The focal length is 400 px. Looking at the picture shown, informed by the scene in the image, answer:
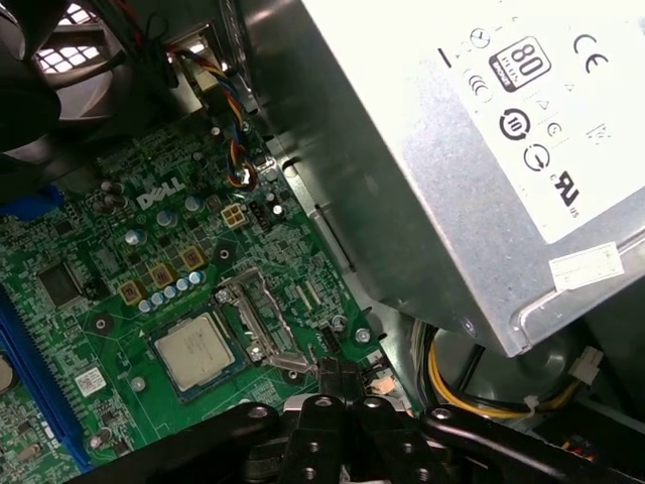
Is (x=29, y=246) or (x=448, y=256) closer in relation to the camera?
(x=448, y=256)

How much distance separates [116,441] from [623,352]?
10.83 inches

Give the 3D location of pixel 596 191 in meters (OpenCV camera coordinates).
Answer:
(0.058, -0.012, 0.083)

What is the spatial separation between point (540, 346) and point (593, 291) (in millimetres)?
182

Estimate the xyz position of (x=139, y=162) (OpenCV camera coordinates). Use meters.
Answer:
(-0.099, -0.048, 0.217)

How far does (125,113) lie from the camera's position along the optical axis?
157 millimetres

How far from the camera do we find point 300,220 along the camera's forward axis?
223 mm

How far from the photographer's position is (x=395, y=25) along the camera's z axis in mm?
82

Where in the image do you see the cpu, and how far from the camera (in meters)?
(194, 349), 0.209 meters

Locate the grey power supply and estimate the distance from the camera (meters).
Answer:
(443, 151), 0.081 meters

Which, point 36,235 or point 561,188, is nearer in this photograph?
point 561,188

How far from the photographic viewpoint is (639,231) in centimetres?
8.3

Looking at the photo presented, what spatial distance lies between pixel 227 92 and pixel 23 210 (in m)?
0.135

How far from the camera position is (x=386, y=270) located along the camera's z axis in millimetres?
148

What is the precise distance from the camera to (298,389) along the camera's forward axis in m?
0.219

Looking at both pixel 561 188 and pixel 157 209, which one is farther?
pixel 157 209

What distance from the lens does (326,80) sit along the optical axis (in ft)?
0.311

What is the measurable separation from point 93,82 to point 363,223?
121 mm

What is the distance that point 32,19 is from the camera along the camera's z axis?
0.110 metres
